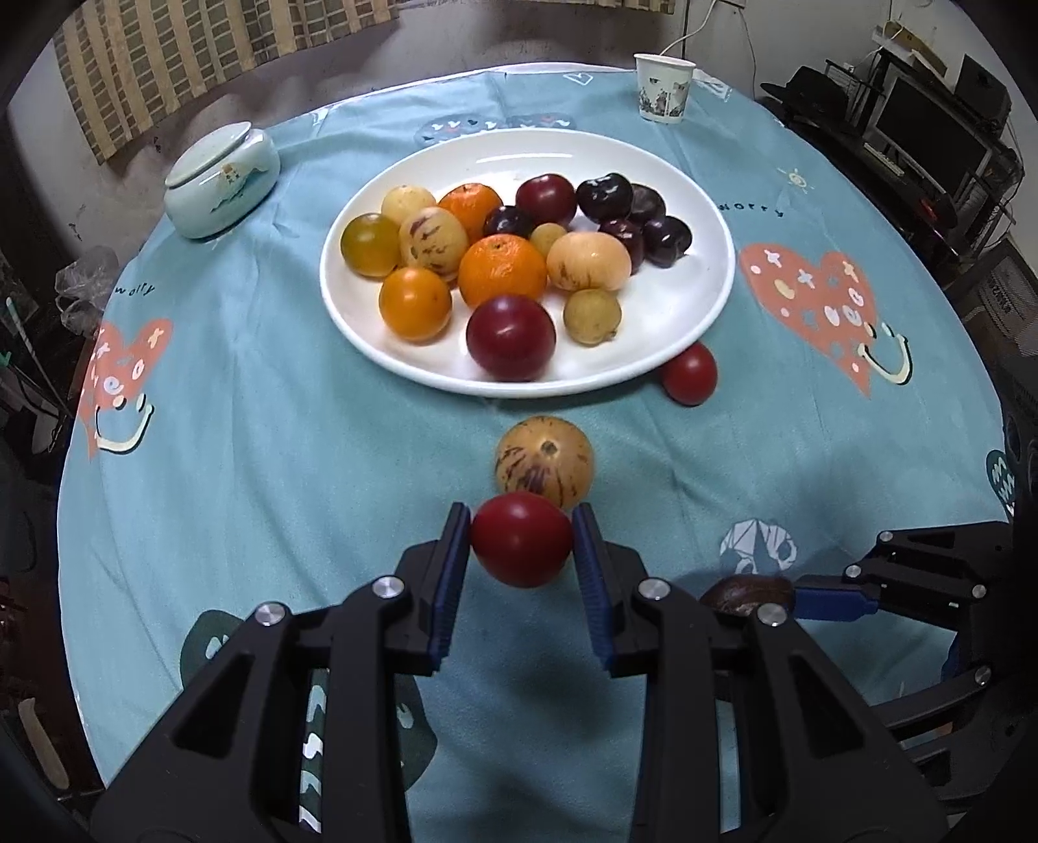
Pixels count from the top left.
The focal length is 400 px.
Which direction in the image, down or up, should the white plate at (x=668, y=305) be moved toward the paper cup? up
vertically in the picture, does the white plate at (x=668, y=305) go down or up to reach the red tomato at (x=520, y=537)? down
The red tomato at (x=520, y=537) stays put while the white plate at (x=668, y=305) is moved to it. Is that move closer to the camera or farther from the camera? closer
